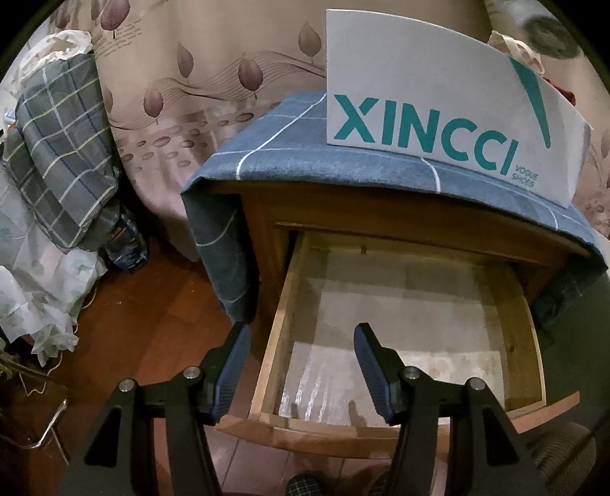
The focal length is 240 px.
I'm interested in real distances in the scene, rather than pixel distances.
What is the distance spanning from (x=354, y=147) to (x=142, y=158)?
1.966 feet

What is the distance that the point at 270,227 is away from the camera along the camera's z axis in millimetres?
245

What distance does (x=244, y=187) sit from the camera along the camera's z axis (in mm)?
175

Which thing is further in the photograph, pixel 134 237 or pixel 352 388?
pixel 134 237

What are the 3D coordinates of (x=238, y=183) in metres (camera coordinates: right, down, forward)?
(-0.049, -0.061, 0.171)

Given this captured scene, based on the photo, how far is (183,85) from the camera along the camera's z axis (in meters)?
0.363

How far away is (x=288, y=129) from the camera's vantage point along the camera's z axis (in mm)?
204

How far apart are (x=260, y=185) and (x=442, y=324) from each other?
311mm

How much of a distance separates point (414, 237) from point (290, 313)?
0.550 ft

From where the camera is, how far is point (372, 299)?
1.091ft

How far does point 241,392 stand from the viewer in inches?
18.92

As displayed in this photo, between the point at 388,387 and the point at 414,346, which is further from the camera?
the point at 414,346

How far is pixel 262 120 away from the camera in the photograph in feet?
0.770

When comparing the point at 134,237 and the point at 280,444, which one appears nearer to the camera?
the point at 280,444

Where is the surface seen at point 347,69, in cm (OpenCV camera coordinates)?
(3.3, -13.7, 12.2)

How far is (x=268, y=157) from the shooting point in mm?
146

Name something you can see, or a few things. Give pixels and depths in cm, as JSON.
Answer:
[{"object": "drawer", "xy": [400, 336], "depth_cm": 29.1}]

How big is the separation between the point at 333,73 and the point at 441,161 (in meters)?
0.110
